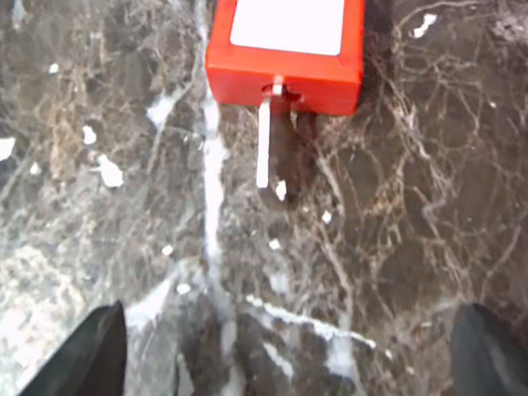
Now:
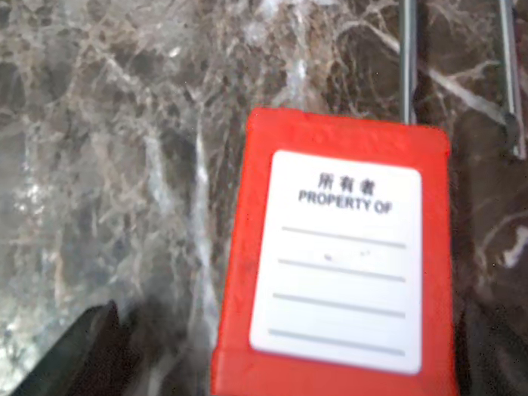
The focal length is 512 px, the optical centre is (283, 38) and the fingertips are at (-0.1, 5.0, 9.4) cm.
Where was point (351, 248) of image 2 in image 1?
out of view
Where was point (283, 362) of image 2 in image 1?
[252, 51]
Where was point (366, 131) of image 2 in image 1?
out of view
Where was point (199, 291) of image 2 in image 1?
[199, 53]
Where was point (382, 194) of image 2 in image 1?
out of view
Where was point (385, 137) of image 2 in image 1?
out of view
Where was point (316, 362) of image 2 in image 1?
[273, 51]
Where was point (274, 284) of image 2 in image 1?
[246, 13]
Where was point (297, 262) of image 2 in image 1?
[262, 2]
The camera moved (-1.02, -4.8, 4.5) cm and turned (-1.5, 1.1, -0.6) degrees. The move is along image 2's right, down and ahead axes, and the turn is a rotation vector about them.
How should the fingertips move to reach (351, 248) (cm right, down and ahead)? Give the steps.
Match in image 1: out of view, so can't triangulate
Estimated depth ≈ 9.1 cm
Right of the camera ≈ 1.2 cm
Down from the camera ≈ 3.5 cm
From the fingertips = (right, down, depth) - fingertips = (1.2, 3.5, 9.1) - (-0.1, 5.0, 9.4) = (1.3, -1.5, -0.3) cm
Between the fingers? maybe
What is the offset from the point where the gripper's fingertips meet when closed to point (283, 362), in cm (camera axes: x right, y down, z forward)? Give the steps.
Match in image 1: (252, 51)
Lens distortion: small
With the camera's turn undone = (252, 51) rotated by (1.5, -1.1, 0.6) degrees = (242, 37)
Disparity in y = 37 - 362 = -325 px
Pixels from centre = 37 - 38 = -1 px
Depth = (focal length × move down - pixels from centre × move ahead) / disparity = (512 × (-4.8) - (-1) × 4.5) / (-325) = (-2457.6 - (-4.5)) / (-325) = -2453.1 / (-325) = 7.5 cm
Right of the camera ≈ 0.0 cm
Down from the camera ≈ 4.5 cm
From the fingertips = (right, down, depth) - fingertips = (0.0, 4.5, 7.5) - (-0.1, 5.0, 9.4) = (0.1, -0.5, -1.9) cm
Between the fingers? maybe
